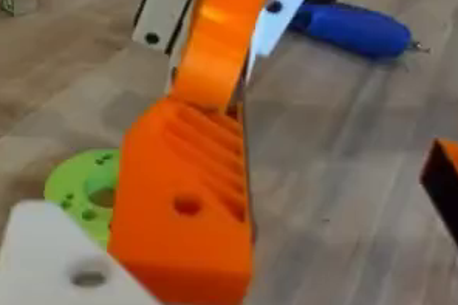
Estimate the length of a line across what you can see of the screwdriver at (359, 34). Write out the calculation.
Actual span ≈ 4.5 cm
Edge pixels: (354, 51), (368, 10)
Span in the image = √((368 − 354)² + (51 − 10)²) = 43 px
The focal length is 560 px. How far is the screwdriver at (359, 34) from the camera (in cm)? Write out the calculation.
Distance from the camera = focal length × actual span ÷ span in the image = 560 × 4.5 ÷ 43 = 58.6 cm
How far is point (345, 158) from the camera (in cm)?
46.2
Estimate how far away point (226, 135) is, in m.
0.16
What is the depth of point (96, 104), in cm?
48.7
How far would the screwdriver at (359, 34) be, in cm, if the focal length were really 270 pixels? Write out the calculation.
Distance from the camera = focal length × actual span ÷ span in the image = 270 × 4.5 ÷ 43 = 28.3 cm
